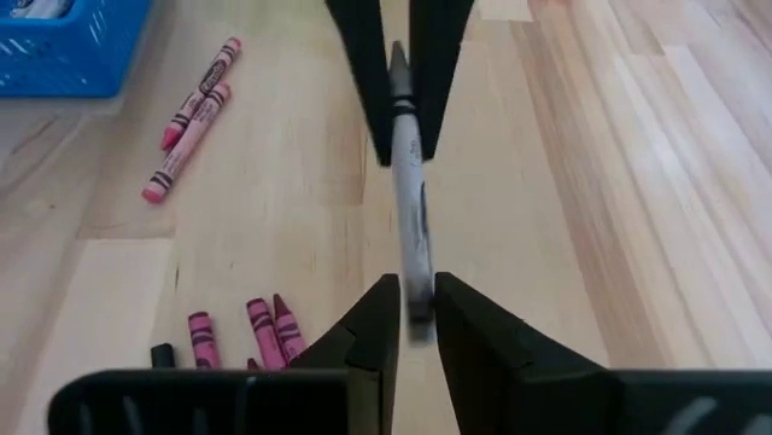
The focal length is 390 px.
**If I flick the pink crayon located at (229, 52) sideways toward whichever left-or-right border of the image is closest, does it go right or left?**
Left.

**If a printer prints this photo starting from its bottom edge, which of the pink crayon located at (229, 52) or the maroon crayon located at (287, 331) gets printed first?**
The maroon crayon.

**Does the pink crayon located at (229, 52) fall inside the right half of the frame?**
No.

**If the camera pans left, does the blue basket located at (65, 54) leave the frame earlier or later than whatever is at the centre right now?**
Later.

**Viewed upside down, would the pink crayon located at (229, 52) look lower in the photo than the maroon crayon located at (287, 331)?**
Yes.

**If you read the photo like a line of Hebrew text, does the blue basket located at (65, 54) come after or before the middle?**
After.

